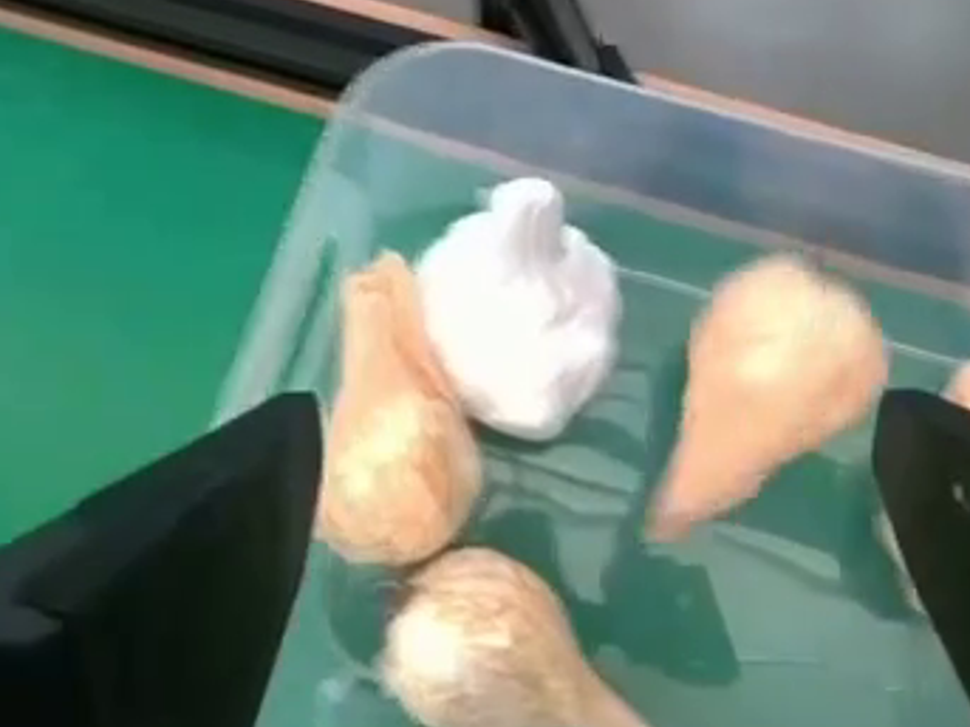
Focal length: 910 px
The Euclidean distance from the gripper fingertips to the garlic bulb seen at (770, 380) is 4 inches.
